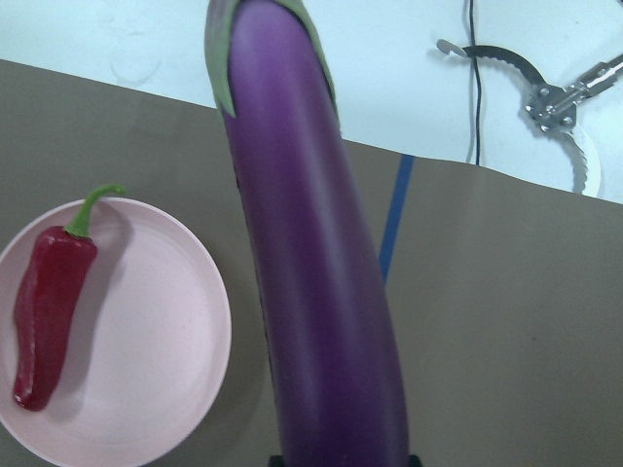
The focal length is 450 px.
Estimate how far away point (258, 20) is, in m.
0.110
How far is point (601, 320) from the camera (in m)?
0.334
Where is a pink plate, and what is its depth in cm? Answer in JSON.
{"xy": [150, 340], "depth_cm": 35.6}
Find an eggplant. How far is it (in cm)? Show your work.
Pixel: (327, 320)
Opposite edges: (251, 244), (366, 222)
Size in the image = √((366 - 251)² + (244 - 222)²) = 117 px
Actual size ≈ 2.8 cm
Distance = focal length · actual size / size in the image = 450 · 2.8 / 117 = 10.8 cm
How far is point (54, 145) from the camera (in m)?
0.393
